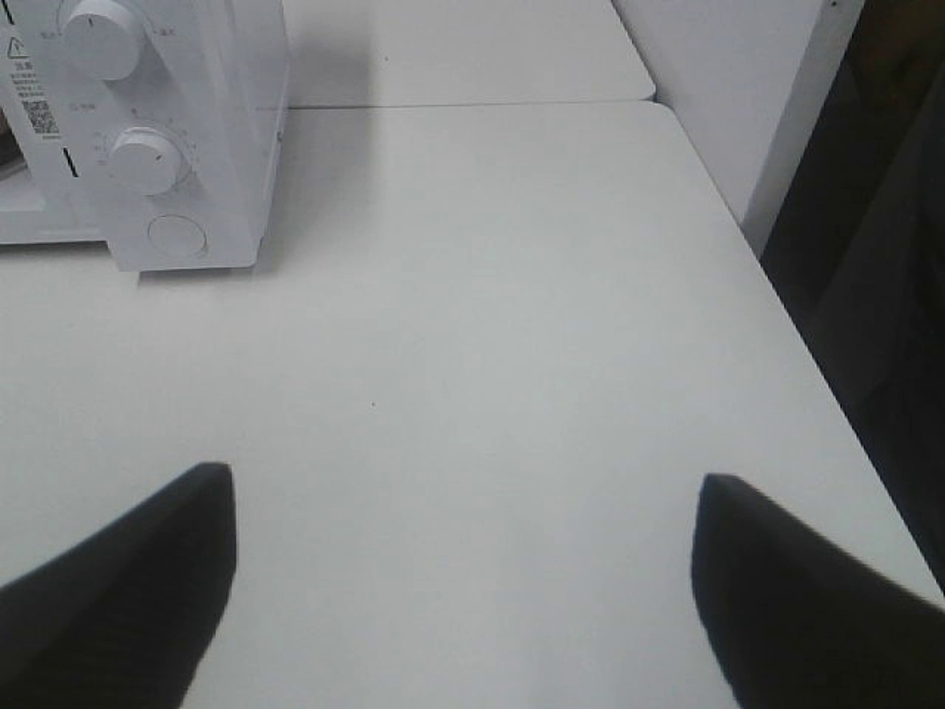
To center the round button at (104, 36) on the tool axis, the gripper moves 18.0 centimetres left and 7.5 centimetres up.
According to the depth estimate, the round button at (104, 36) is 37.7 centimetres from the camera.
